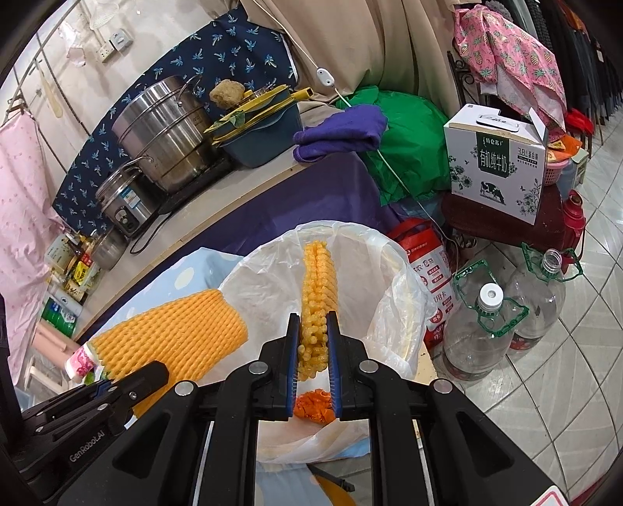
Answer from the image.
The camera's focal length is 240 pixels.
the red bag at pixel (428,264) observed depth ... 71.7 centimetres.
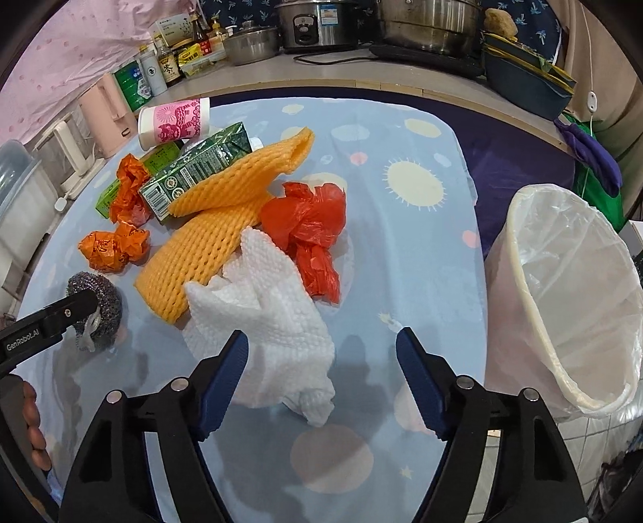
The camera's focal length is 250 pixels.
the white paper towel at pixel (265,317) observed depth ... 13.2 centimetres.
